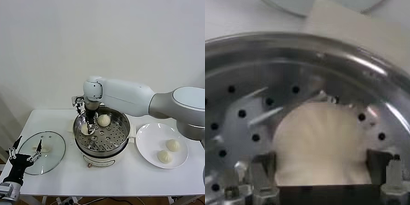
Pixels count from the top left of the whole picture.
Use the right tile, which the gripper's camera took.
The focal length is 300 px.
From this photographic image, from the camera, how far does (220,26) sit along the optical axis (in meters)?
0.408

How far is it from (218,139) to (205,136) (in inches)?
0.42

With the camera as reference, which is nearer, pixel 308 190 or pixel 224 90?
pixel 308 190

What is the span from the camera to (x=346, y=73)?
259 mm

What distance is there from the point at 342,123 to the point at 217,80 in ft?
0.384

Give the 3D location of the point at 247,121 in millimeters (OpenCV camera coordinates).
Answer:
(-51, 16, 259)

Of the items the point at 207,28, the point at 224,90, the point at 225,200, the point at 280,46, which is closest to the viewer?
the point at 225,200

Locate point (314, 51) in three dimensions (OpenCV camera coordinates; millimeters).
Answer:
(6, -43, 254)

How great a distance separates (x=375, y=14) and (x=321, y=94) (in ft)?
0.704

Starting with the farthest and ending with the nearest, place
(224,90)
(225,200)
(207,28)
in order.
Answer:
(207,28) > (224,90) > (225,200)

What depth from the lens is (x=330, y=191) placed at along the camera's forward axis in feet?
0.540

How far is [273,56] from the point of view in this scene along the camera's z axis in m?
0.259

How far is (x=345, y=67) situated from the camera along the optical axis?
10.07 inches

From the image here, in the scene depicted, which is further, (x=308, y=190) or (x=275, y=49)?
(x=275, y=49)

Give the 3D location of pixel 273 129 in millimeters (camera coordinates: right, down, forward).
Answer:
(-29, 23, 263)

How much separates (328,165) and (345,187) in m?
0.050

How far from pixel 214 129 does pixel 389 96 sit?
150mm

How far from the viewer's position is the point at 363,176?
0.725ft

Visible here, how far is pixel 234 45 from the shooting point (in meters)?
0.247

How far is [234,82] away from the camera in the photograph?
267 mm

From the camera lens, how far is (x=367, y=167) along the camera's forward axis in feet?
0.734

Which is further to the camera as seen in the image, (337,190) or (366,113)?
(366,113)

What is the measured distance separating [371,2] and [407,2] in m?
0.056
